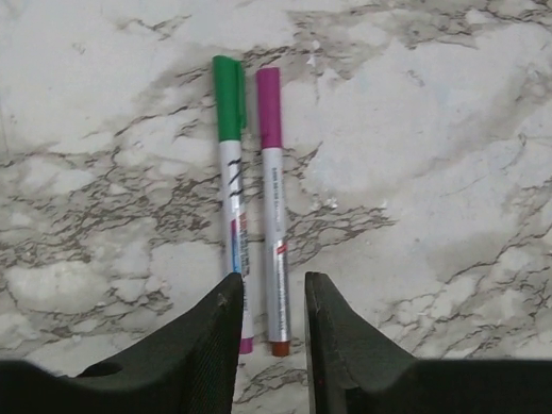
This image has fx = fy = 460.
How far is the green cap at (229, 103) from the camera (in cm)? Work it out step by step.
Physical span ≈ 3.9 cm
Edge pixels: (227, 58), (232, 140)
Span in pixels = √((232 − 227)² + (140 − 58)²) = 82 px
Depth = focal length × physical span ÷ span in pixels = 460 × 3.9 ÷ 82 = 21.9 cm
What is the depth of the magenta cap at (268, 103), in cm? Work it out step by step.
Physical span ≈ 3.9 cm
Edge pixels: (268, 67), (270, 147)
Span in pixels = √((270 − 268)² + (147 − 67)²) = 80 px
Depth = focal length × physical span ÷ span in pixels = 460 × 3.9 ÷ 80 = 22.4 cm
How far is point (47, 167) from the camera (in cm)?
20.2
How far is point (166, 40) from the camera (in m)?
0.221
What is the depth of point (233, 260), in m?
0.217
